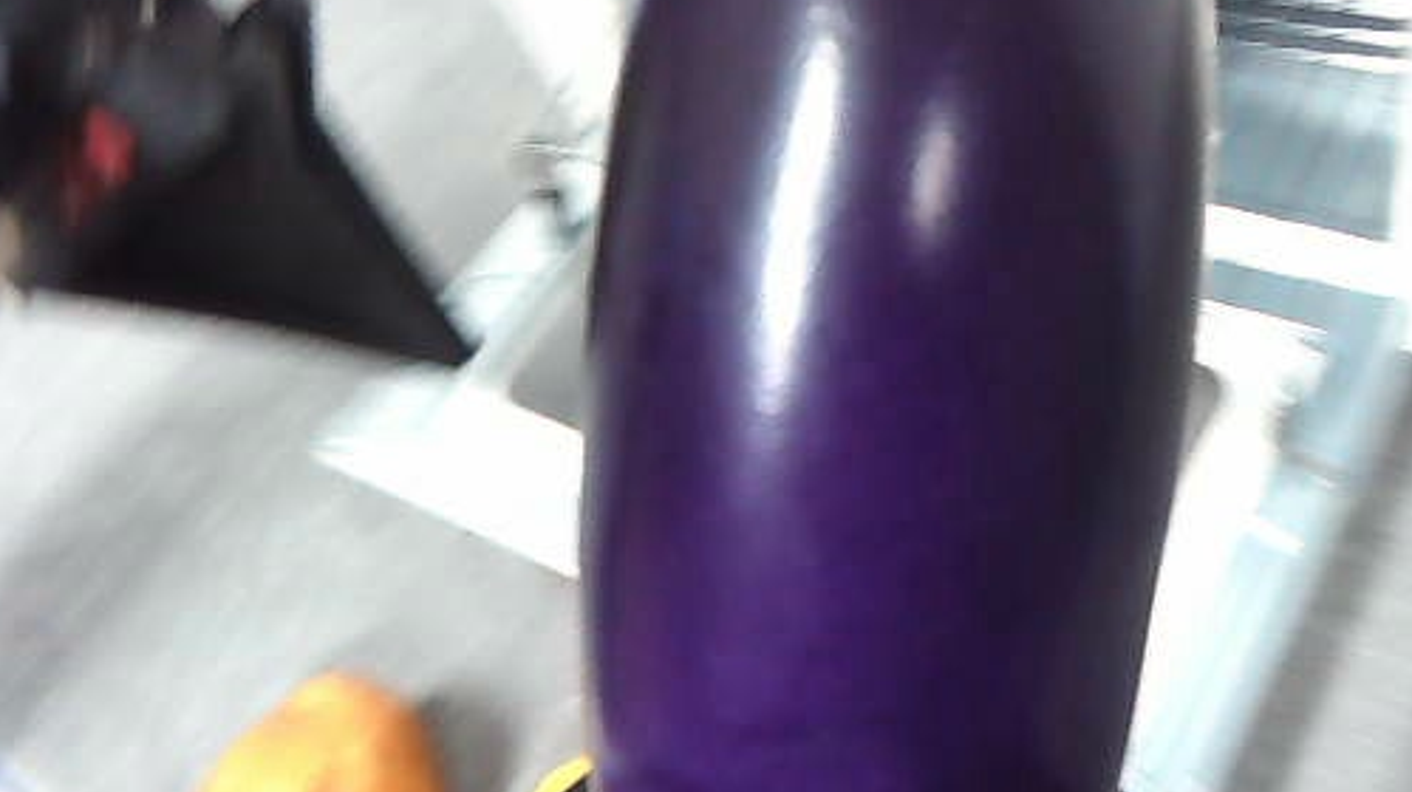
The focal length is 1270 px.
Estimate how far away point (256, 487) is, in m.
0.483
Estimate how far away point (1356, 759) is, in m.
0.323
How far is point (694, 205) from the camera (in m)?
0.072
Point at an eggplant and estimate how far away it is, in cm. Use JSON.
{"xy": [895, 468], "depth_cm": 7.1}
